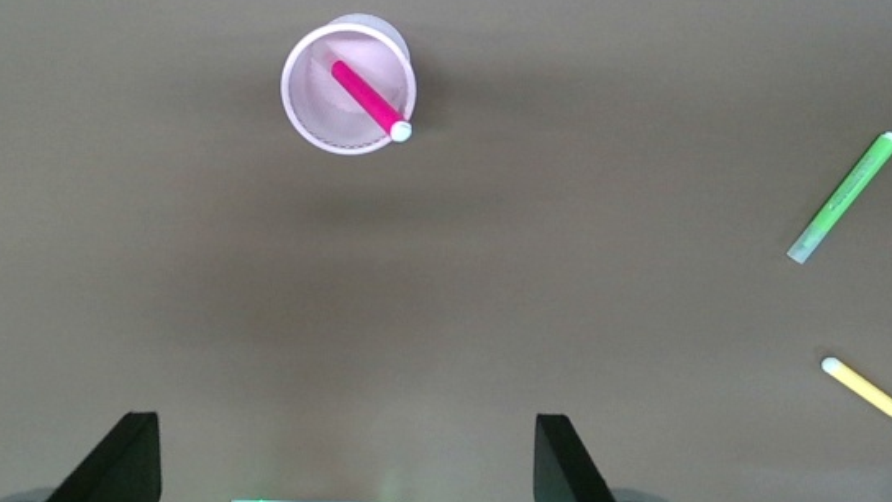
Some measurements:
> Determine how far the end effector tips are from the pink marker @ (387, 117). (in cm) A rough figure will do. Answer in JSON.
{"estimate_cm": 30}
